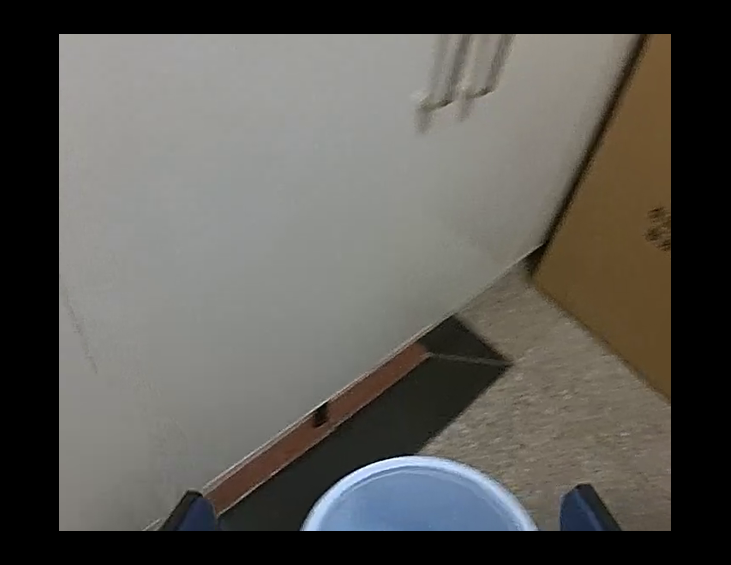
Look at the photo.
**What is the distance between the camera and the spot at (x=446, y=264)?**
Estimated at 0.783 metres.

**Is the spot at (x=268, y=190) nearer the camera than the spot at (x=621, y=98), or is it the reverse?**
The spot at (x=268, y=190) is the nearer one.

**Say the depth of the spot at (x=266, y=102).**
Maybe 0.342 metres.

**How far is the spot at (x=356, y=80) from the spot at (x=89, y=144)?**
Straight line: 0.211 metres.

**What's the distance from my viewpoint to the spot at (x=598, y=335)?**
I'd say 1.054 metres.

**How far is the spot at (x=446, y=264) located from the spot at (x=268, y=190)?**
roughly 0.431 metres

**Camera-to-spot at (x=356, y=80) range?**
About 0.392 metres.

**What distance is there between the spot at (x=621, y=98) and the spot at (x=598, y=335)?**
Close to 0.506 metres.

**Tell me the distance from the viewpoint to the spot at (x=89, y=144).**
Estimated at 0.260 metres.

